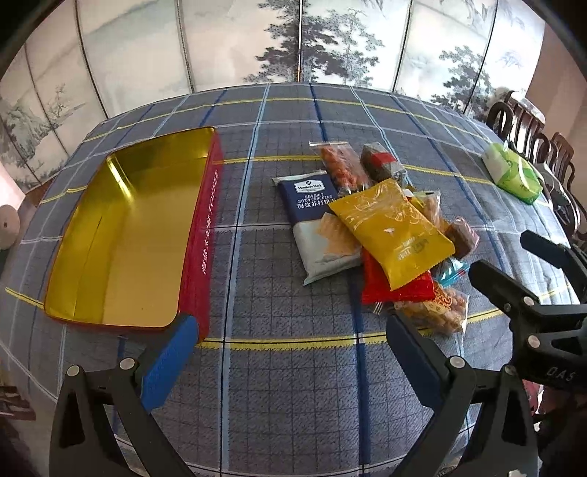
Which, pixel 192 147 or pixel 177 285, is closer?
pixel 177 285

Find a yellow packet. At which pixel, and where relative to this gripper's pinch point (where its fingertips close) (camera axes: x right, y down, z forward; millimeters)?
(392,230), offset (77, -49, 31)

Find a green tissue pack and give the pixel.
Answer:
(514,174)

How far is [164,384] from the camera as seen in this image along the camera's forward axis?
0.065 meters

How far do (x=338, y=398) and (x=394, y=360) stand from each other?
5.3 cm

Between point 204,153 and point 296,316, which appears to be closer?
point 296,316

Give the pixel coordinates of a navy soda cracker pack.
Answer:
[312,205]

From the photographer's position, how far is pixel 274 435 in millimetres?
121

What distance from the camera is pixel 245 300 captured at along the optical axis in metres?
0.178

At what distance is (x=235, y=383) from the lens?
5.62 inches

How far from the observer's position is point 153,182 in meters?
0.254

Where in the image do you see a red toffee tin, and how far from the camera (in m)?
(200,241), 0.166 m

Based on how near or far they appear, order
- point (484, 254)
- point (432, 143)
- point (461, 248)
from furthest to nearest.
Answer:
point (432, 143)
point (484, 254)
point (461, 248)

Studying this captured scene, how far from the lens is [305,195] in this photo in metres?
0.216

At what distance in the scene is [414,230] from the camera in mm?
158

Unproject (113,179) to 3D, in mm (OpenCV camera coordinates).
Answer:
(-260, -101, 240)

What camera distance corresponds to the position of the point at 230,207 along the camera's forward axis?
9.05 inches

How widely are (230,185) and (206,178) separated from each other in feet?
0.206

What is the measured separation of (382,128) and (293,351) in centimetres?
37.6

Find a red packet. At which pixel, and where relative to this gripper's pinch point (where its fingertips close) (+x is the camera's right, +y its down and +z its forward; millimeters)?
(385, 291), offset (71, -3, 30)

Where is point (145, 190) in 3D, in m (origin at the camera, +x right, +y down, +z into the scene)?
(-0.195, -0.078, 0.247)

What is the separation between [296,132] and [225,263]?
0.761ft
